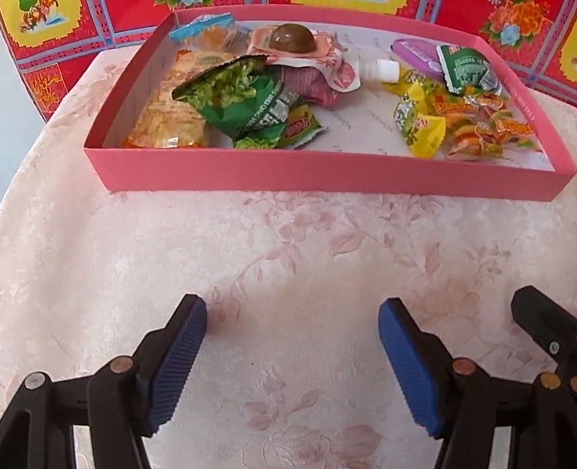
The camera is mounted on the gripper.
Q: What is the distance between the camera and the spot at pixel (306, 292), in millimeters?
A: 130 mm
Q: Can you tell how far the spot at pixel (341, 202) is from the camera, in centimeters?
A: 15.3 cm
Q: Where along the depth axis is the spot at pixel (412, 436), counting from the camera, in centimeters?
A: 10.1 cm
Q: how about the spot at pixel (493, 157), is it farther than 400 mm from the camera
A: No
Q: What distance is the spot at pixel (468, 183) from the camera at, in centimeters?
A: 14.4 cm
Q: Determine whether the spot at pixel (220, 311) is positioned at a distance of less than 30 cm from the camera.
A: Yes
